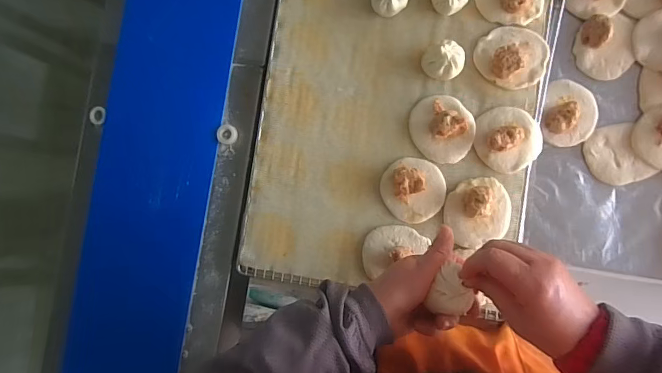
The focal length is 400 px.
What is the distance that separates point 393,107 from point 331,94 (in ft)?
0.31

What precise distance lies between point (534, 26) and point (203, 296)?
634 millimetres

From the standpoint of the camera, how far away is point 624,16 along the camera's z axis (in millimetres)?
577

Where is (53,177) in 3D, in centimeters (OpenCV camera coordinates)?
(-110.1, -3.7, 157.9)

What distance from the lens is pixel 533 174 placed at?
0.59m

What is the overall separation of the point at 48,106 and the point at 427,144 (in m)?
1.54

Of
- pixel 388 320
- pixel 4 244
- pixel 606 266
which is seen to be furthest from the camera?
pixel 4 244

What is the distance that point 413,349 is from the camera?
433 mm

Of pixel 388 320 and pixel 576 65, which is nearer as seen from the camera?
pixel 388 320

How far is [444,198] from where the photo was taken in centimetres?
56.2

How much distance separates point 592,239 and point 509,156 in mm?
177

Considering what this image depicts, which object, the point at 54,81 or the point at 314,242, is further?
the point at 54,81

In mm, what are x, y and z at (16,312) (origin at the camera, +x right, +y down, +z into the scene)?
(-1150, 458, 1456)

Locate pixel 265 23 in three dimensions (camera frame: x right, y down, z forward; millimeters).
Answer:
(-104, -257, 629)

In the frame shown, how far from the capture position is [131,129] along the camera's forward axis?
2.301ft

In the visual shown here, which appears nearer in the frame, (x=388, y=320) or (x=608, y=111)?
(x=388, y=320)

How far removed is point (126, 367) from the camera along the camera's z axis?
2.310ft

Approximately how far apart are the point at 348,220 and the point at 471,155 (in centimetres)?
19.7

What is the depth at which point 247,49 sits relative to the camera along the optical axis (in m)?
0.63

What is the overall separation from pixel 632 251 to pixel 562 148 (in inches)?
6.84

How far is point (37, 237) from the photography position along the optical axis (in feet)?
5.01

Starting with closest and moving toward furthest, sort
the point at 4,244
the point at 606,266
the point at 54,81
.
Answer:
1. the point at 606,266
2. the point at 4,244
3. the point at 54,81

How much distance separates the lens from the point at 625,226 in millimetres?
574
